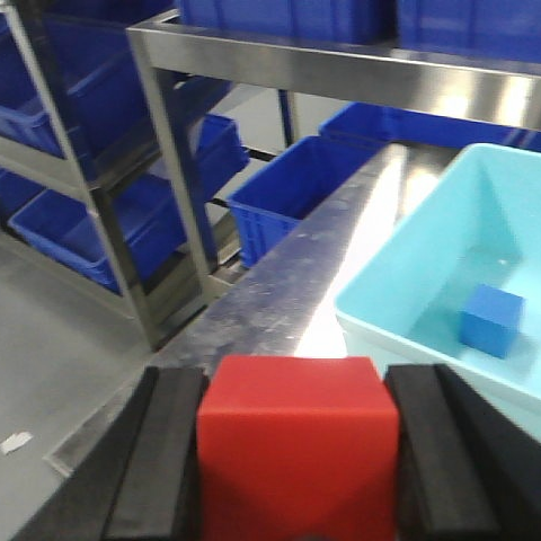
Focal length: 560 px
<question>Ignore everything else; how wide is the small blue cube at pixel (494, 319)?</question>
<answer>Best guess: 4.1 cm.</answer>
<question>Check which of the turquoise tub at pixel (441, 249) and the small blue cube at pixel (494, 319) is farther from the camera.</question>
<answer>The turquoise tub is deeper.</answer>
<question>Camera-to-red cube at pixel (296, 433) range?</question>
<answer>Somewhere near 9.4 cm.</answer>
